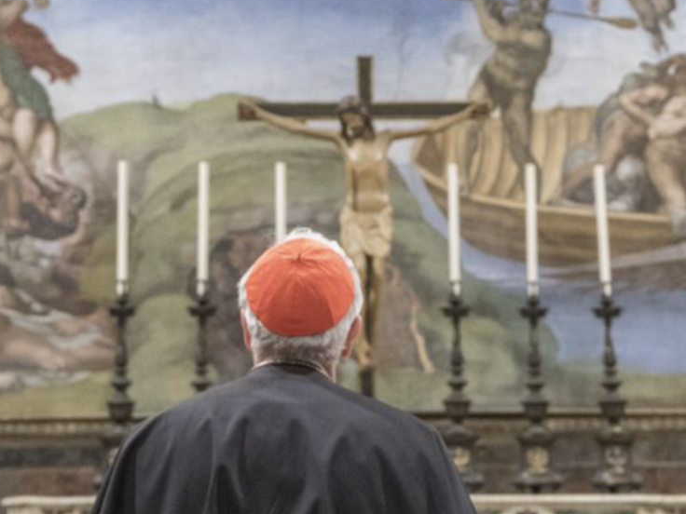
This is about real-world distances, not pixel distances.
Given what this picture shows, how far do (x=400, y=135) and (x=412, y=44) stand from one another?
1.89 metres

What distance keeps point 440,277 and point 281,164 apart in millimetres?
2137

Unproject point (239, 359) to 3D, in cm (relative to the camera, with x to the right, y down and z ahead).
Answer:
(-65, 65, 938)

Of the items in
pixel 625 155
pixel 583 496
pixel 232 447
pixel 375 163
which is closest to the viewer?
pixel 232 447

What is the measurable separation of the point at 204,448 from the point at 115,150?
270 inches

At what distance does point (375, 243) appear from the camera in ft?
25.8

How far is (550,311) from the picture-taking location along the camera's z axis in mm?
9359

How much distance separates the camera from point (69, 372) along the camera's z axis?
9.35 metres

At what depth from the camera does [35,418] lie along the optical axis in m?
9.23

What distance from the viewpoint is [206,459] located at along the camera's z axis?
3.02 meters

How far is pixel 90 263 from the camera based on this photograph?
956cm

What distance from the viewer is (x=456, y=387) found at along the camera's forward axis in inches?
277

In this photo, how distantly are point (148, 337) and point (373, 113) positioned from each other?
2320 millimetres

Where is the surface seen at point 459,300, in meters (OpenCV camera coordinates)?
(0.56, 0.21, 7.11)

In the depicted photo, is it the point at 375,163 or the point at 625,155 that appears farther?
the point at 625,155

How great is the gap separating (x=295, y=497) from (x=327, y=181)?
265 inches

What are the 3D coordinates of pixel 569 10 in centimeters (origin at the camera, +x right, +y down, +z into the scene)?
(149, -162, 976)

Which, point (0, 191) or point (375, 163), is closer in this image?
point (375, 163)

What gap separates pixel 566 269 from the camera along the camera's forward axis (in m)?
9.40

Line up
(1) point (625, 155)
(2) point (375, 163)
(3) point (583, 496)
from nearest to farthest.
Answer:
(3) point (583, 496) → (2) point (375, 163) → (1) point (625, 155)

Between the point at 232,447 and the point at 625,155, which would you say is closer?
the point at 232,447

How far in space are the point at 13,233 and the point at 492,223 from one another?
3.07 meters

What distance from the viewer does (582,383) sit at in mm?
9190
